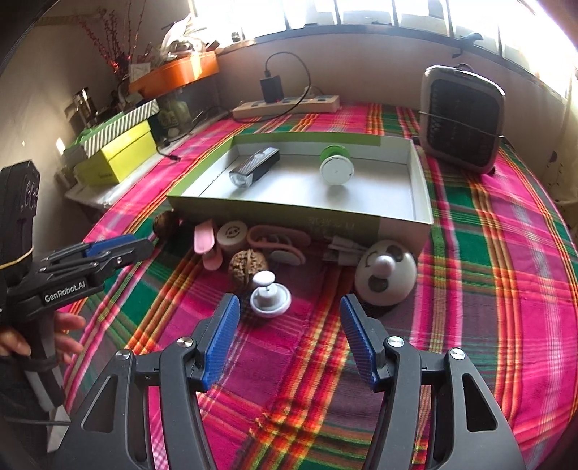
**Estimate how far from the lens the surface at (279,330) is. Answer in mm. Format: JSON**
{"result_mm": 133}

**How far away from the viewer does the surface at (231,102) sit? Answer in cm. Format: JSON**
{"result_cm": 57.5}

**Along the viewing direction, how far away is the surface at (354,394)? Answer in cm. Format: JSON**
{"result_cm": 9.8}

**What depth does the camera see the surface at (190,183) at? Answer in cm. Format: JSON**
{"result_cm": 23.0}

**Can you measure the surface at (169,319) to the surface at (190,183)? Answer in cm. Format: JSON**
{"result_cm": 15.2}

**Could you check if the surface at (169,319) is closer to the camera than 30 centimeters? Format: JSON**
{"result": true}

